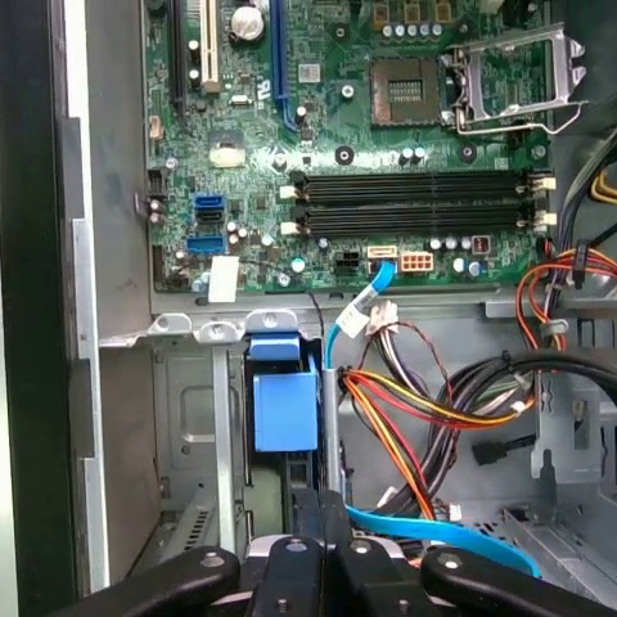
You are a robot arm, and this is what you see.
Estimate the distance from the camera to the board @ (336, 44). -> 309 mm.
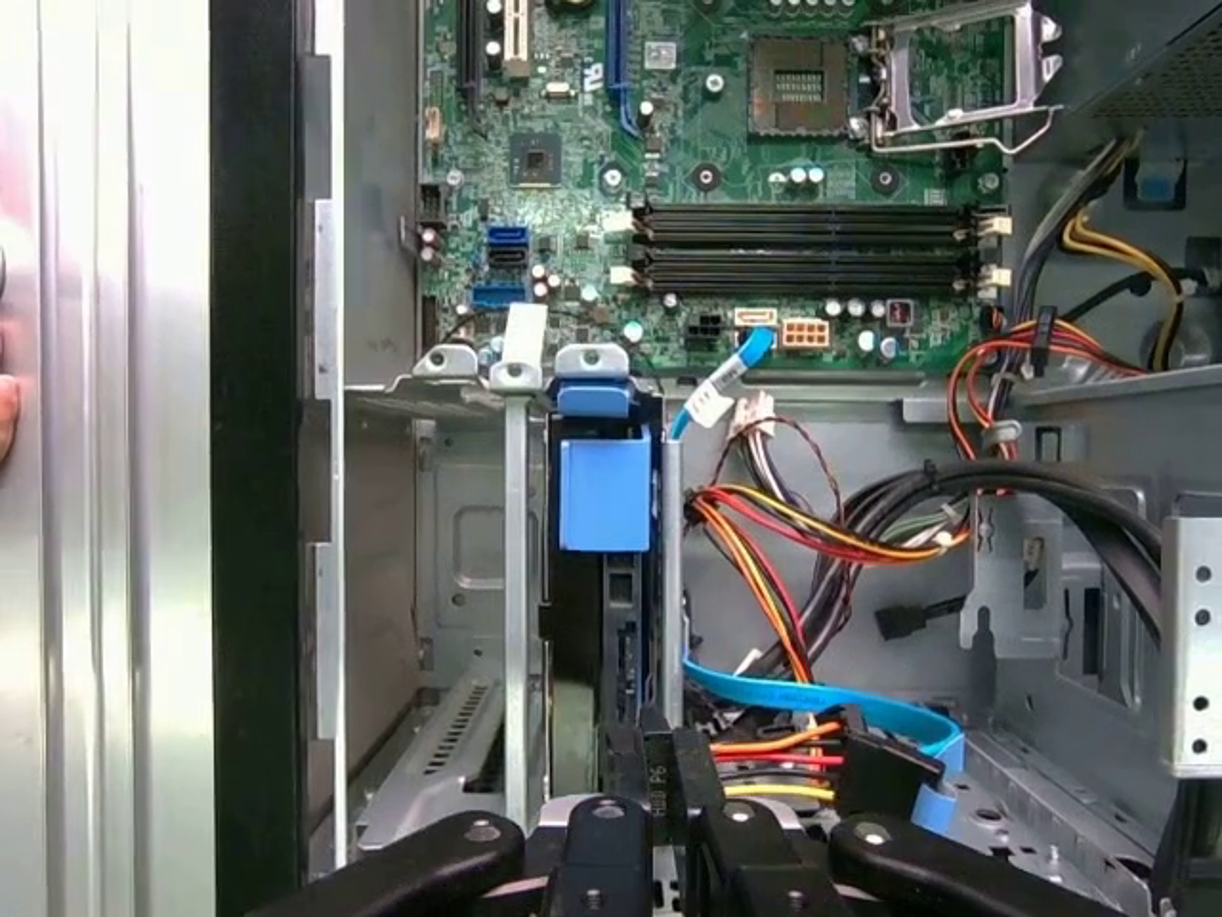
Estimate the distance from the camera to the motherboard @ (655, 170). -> 316 mm.
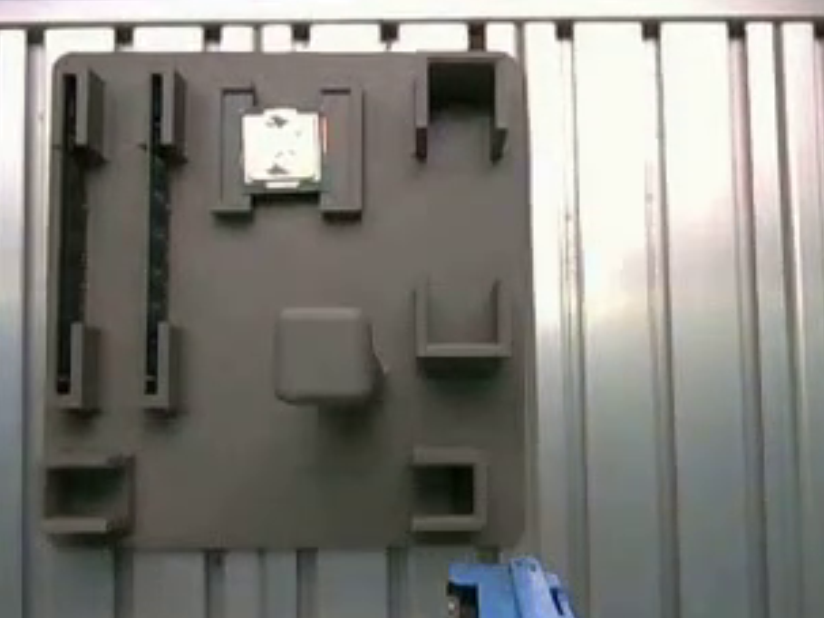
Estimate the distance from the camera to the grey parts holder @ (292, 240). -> 469 mm.
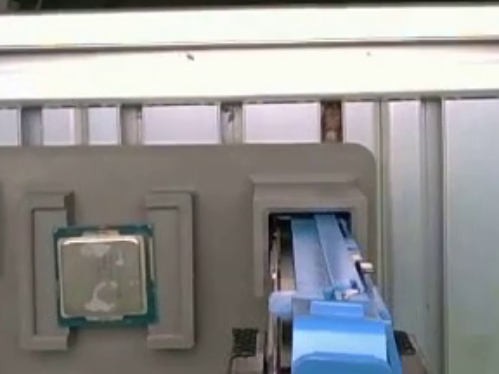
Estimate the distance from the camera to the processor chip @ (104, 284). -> 254 mm.
